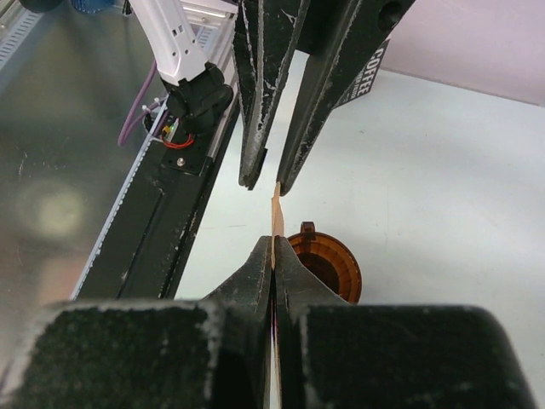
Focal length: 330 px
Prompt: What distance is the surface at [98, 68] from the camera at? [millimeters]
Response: 667

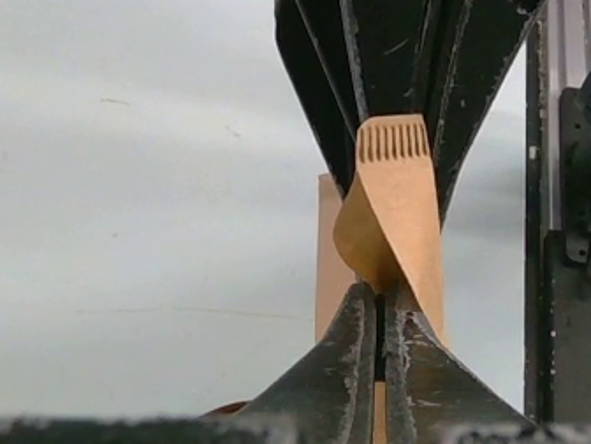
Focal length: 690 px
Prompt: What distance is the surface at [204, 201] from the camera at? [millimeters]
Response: 606

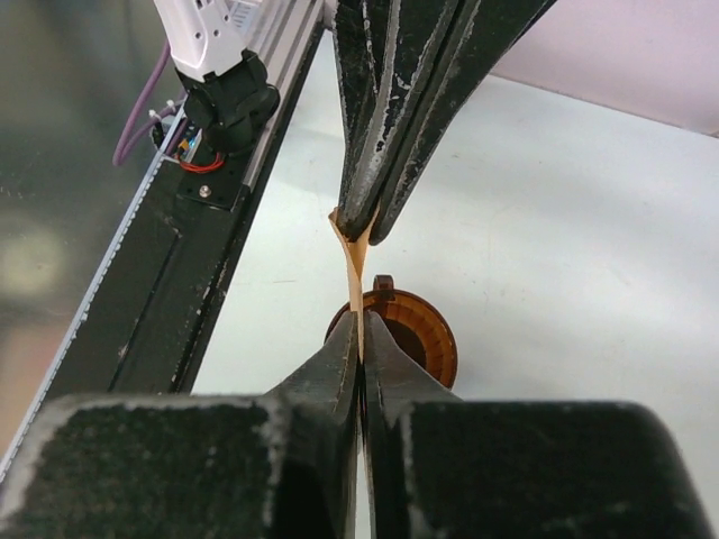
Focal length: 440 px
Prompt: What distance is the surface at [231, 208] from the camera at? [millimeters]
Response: 546

